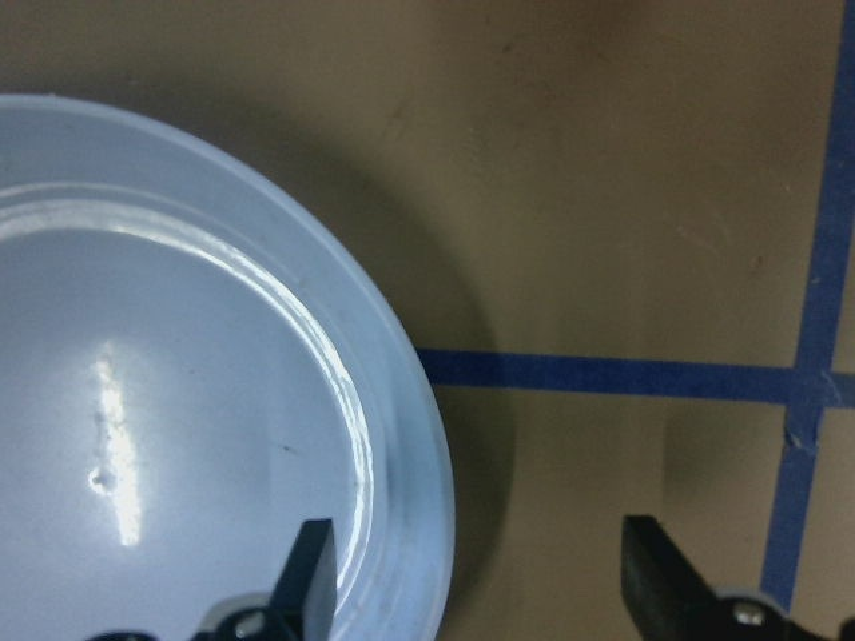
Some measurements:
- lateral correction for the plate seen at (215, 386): Left by 7 centimeters.
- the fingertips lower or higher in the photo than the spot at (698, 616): Higher.
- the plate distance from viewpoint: 17 centimeters.
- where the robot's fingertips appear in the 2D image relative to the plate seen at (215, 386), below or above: Below.
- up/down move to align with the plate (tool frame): Up by 4 centimeters.
